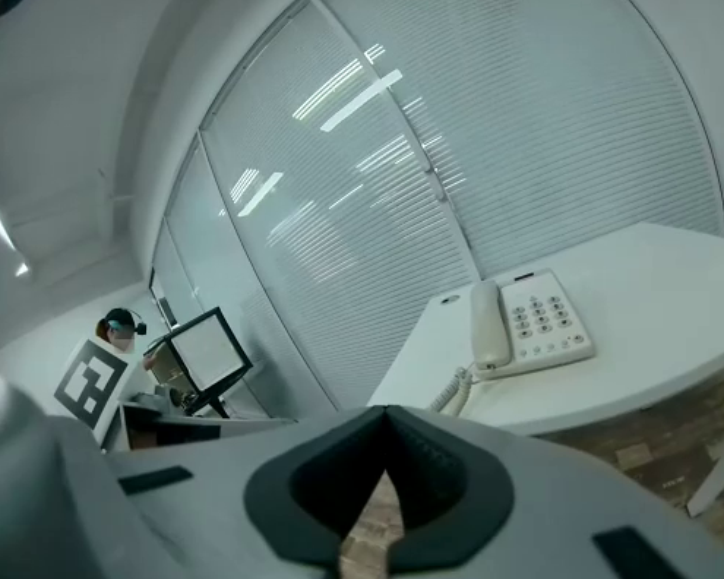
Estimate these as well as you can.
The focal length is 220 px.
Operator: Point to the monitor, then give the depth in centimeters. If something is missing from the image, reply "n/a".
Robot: (x=206, y=347), 126.3 cm
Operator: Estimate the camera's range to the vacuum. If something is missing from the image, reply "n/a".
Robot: n/a
